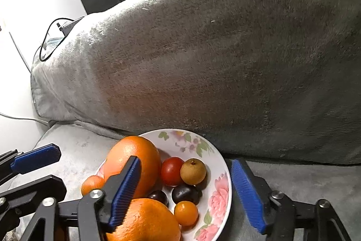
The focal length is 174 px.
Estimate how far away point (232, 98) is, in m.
0.15
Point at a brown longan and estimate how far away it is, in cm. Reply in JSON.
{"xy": [193, 171], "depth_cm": 16.2}
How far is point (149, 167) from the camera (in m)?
0.17
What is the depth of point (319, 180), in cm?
13.5
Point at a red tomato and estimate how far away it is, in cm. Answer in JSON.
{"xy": [171, 171], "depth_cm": 18.0}
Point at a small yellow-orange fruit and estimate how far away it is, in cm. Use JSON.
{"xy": [186, 213], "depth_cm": 14.0}
